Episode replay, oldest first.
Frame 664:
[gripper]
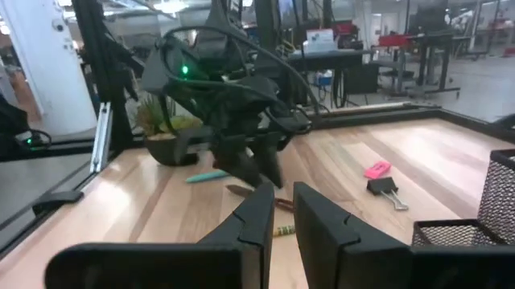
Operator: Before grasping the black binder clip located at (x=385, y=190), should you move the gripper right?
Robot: yes
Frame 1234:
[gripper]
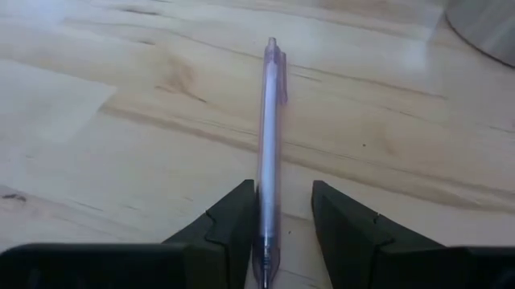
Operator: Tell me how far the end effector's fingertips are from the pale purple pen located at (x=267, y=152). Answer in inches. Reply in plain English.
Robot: From the fingertips, the distance to the pale purple pen located at (x=267, y=152) comes to 0.7 in.
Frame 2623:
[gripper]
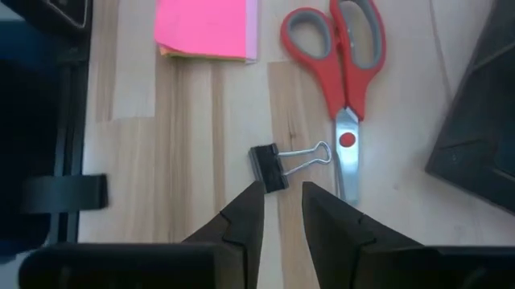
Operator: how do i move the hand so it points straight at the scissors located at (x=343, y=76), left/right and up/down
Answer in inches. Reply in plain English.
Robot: The in-plane displacement between the gripper axis and the scissors located at (x=343, y=76) amounts to 2.1 in right and 1.4 in up.
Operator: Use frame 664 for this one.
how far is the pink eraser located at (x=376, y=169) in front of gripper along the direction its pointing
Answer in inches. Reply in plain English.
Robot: The gripper's remaining advance to be level with the pink eraser located at (x=376, y=169) is 10.1 in.
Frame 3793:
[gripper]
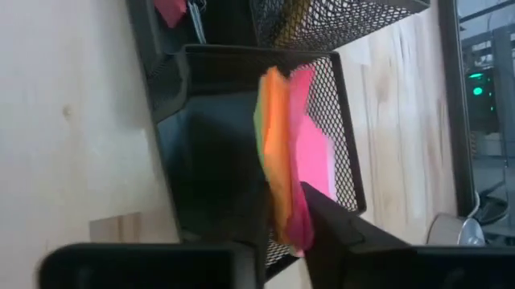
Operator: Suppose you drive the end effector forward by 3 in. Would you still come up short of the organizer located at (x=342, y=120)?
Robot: no
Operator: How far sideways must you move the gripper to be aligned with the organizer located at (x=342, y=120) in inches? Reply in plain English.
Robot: Seen from the wrist camera, the organizer located at (x=342, y=120) is offset from the fingertips by 1.6 in right.
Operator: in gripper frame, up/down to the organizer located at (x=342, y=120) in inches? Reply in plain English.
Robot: The up/down offset of the organizer located at (x=342, y=120) from the tool axis, in the gripper's own frame, is 0.6 in up.
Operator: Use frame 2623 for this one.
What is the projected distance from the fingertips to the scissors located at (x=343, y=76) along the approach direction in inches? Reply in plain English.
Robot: Only counting the approach direction, the scissors located at (x=343, y=76) are forward of the fingertip plane by 4.2 in.
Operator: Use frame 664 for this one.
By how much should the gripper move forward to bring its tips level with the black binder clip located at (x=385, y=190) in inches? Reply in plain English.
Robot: Only counting the approach direction, the black binder clip located at (x=385, y=190) is forward of the fingertip plane by 7.7 in.
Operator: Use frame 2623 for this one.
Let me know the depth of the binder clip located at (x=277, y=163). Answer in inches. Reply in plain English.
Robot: The distance from the camera to the binder clip located at (x=277, y=163) is 7.2 in.
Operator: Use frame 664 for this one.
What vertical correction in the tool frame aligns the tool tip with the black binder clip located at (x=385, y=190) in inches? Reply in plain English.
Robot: The up/down move of the end effector in its own frame that lines it up with the black binder clip located at (x=385, y=190) is 4.5 in down.
